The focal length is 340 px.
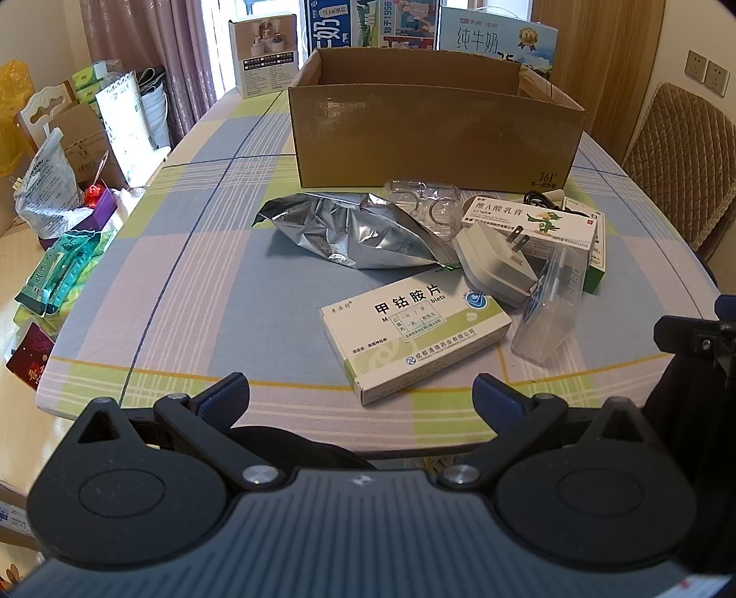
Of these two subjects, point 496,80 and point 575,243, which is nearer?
point 575,243

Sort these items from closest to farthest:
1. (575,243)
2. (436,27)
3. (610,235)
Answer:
1. (575,243)
2. (610,235)
3. (436,27)

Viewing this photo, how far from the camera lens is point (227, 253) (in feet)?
0.992

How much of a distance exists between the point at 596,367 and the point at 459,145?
26.7 centimetres

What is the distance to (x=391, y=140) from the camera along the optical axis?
34.1 centimetres

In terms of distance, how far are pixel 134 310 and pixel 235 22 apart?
597 millimetres

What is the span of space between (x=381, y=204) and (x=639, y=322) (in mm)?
276

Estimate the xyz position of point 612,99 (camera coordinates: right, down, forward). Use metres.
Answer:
(0.702, -0.550, 0.655)

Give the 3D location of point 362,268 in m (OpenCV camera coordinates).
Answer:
(-0.001, -0.022, 0.292)

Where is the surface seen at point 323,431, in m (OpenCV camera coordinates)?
(-0.026, 0.088, 0.209)

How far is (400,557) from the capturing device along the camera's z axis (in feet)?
0.132

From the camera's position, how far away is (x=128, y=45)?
101.1cm

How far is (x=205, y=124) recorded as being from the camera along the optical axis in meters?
0.520

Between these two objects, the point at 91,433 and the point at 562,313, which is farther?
the point at 562,313

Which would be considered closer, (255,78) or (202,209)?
(202,209)

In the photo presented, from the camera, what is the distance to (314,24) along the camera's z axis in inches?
21.25

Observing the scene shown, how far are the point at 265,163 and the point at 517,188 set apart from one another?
32.3 centimetres

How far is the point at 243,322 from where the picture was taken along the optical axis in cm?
25.5

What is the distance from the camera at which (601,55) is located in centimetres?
61.8

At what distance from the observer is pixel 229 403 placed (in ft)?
0.352

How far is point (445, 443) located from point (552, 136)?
353 mm

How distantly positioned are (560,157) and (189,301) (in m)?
0.438

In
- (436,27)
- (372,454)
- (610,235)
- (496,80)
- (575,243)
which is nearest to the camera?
(372,454)
